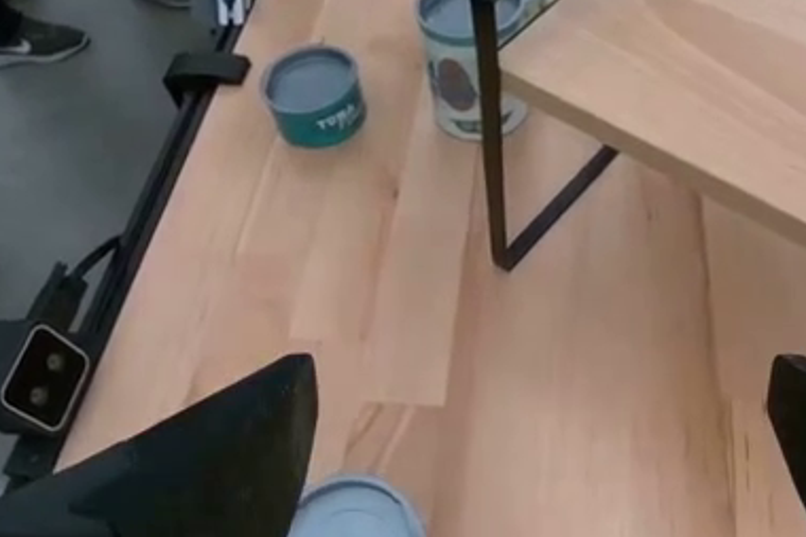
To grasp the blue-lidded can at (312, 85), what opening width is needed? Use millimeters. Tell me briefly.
Close to 58 mm.

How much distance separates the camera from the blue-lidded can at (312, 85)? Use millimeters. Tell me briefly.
445 mm or so.

